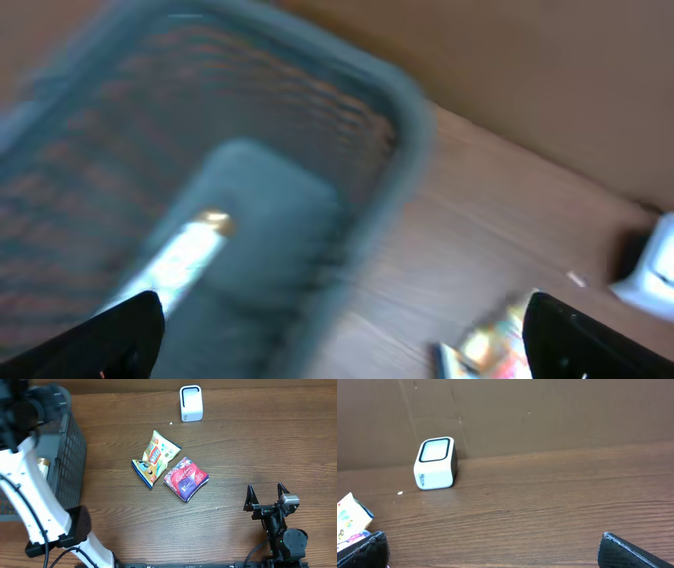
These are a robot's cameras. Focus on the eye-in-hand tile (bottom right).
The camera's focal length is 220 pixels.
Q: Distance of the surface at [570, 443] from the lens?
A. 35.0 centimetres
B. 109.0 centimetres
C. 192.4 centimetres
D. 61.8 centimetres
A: D
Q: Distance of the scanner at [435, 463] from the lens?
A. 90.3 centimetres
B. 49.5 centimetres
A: B
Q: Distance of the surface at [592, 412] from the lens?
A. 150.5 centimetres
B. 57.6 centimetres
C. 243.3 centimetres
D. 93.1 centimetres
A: B
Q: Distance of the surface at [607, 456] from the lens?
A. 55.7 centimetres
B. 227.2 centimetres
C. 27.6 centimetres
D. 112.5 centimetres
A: A
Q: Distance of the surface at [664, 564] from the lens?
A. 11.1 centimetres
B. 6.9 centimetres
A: B
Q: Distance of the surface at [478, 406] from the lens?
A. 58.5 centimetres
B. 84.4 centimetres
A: A
